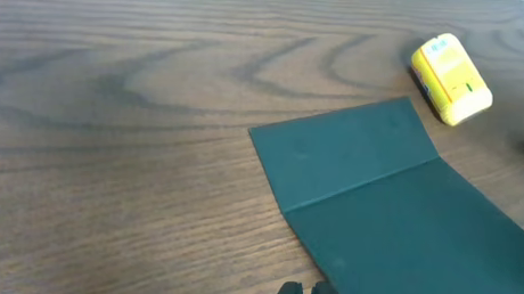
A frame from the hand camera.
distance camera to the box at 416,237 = 30.7 centimetres.
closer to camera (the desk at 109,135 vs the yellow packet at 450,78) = The desk.
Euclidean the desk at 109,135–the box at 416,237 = 25.2 centimetres.
